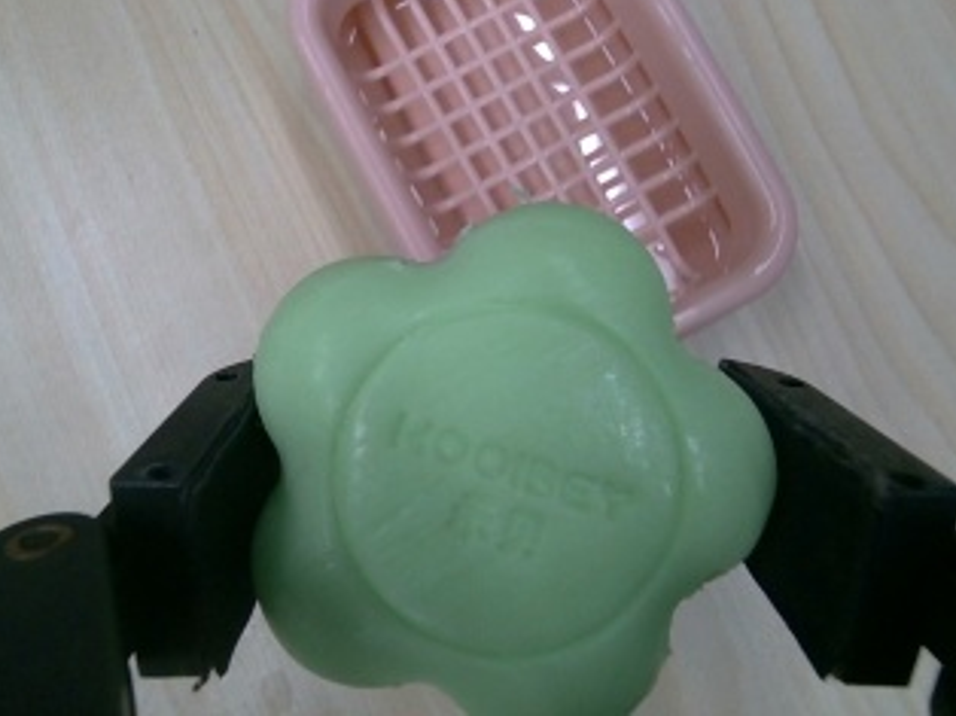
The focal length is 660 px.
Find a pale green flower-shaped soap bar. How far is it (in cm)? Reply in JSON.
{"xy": [525, 492], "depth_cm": 6.8}
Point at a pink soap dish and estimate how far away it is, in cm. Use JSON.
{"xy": [516, 92], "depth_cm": 17.1}
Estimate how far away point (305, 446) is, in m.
0.073
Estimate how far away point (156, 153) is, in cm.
18.8
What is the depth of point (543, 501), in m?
0.068
